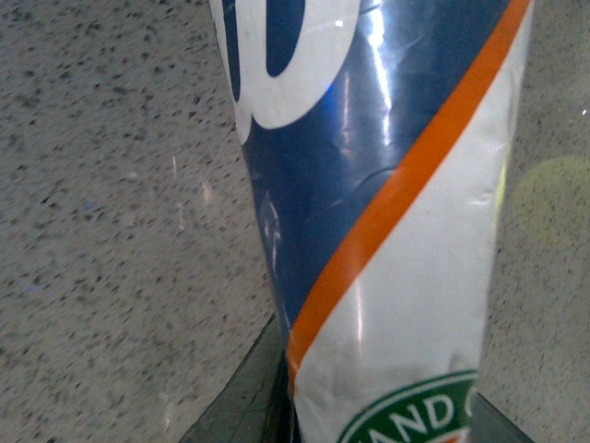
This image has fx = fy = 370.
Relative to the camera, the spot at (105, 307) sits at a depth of 4.9 inches.
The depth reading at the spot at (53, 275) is 4.6 inches.
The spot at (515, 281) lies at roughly 8.1 inches from the camera.
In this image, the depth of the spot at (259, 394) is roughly 2.5 inches.
